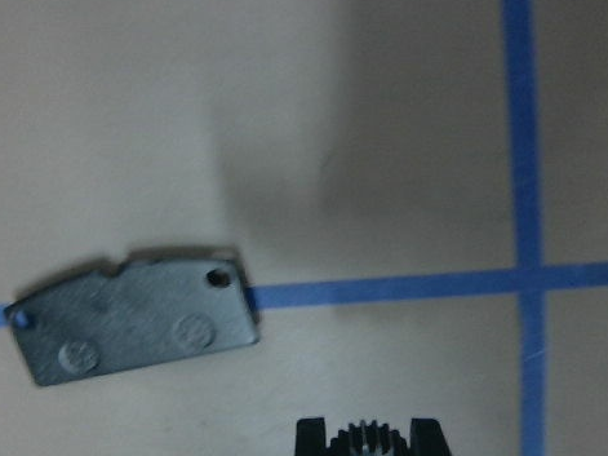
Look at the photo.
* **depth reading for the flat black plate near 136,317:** 8.7 inches
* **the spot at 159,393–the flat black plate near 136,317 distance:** 1.5 inches
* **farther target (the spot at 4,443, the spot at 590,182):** the spot at 4,443
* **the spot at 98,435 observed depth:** 9.7 inches
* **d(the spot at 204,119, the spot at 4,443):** 6.3 inches
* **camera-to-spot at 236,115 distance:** 8.2 inches
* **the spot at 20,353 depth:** 9.3 inches
